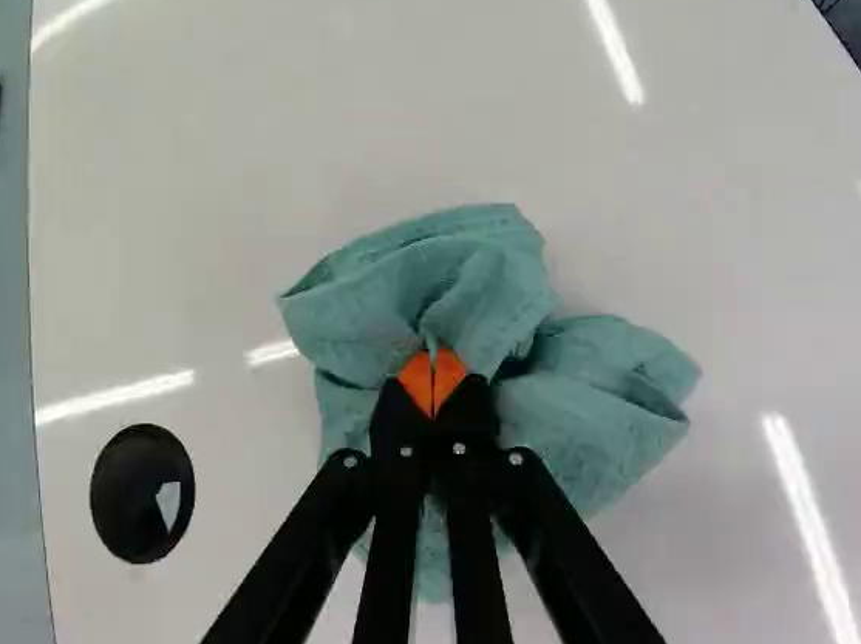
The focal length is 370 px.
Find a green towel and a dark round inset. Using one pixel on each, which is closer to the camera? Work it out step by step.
Green towel: pixel (455, 280), depth ≈ 17.3 cm
Dark round inset: pixel (141, 493), depth ≈ 23.7 cm
Comparison: 17.3 < 23.7
Closer to the camera: green towel
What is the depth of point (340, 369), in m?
0.18
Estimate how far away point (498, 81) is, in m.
0.24
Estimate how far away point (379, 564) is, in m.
0.09
